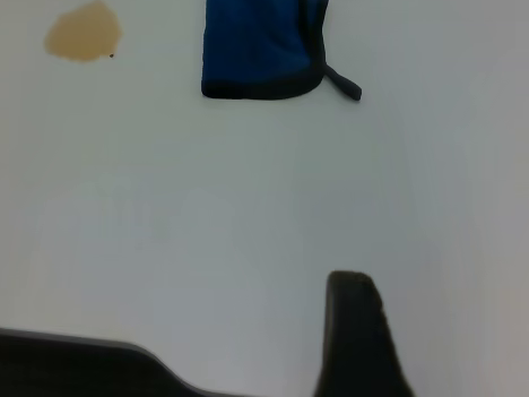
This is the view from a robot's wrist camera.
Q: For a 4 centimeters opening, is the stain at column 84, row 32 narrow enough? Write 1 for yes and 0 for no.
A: 0
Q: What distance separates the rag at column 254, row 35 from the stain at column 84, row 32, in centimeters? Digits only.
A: 15.3
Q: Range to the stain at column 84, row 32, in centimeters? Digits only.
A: 61.5
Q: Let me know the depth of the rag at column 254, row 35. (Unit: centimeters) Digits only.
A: 59.3
